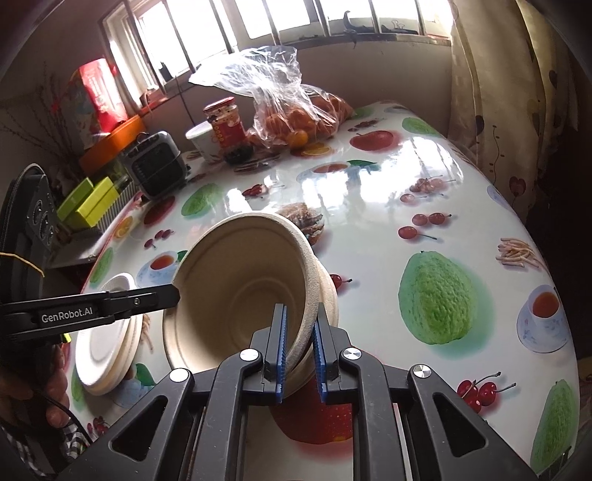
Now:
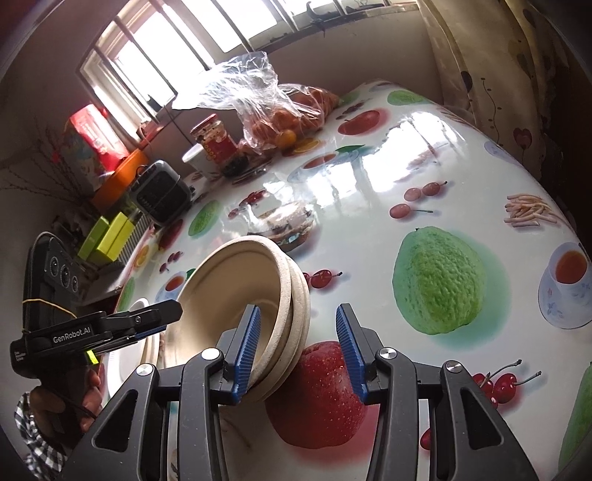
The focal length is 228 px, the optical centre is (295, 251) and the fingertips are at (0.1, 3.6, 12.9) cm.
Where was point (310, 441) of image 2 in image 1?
[317, 436]
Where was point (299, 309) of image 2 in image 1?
[330, 310]
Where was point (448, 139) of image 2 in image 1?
[456, 176]
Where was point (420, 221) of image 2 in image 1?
[425, 245]
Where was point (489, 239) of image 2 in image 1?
[482, 271]
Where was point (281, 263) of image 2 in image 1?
[307, 254]
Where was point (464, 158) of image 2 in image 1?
[469, 197]
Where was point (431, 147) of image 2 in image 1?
[441, 180]
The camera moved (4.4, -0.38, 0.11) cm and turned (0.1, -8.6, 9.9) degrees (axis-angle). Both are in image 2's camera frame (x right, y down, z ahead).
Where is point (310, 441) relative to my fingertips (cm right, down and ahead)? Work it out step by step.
Same point in image 1: (317, 436)
Lens distortion: too large to triangulate
Estimated depth ≈ 11.5 cm
Right of the camera ≈ 1.0 cm
Down from the camera ≈ 12.9 cm
From the fingertips = (right, down, depth) - fingertips = (1.0, 12.9, 11.5) - (0.1, 3.6, 12.9) = (0.9, 9.3, -1.4) cm
Would closing now pinch that exact spot? no
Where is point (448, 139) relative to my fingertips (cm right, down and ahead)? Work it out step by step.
Same point in image 1: (456, 176)
Lens distortion: large, but it mostly cancels out here
Without the rotation = (456, 176) rotated by (-0.1, 8.6, -9.9) degrees = (495, 134)
Disparity in x = 495 - 448 = 47 px
Pixels from centre = 495 - 295 = 200 px
Depth = (focal length * move right - pixels from centre * move ahead) / disparity = (228 * 4.4 - 200 * 0.11) / 47 = (1003.2 - 22) / 47 = 981.2 / 47 = 20.9 cm
Right of the camera ≈ 18.9 cm
Down from the camera ≈ -13.9 cm
From the fingertips = (right, down, depth) - fingertips = (18.9, -13.9, 20.9) - (0.1, 3.6, 12.9) = (18.8, -17.5, 8.0) cm
Would closing now pinch that exact spot? no
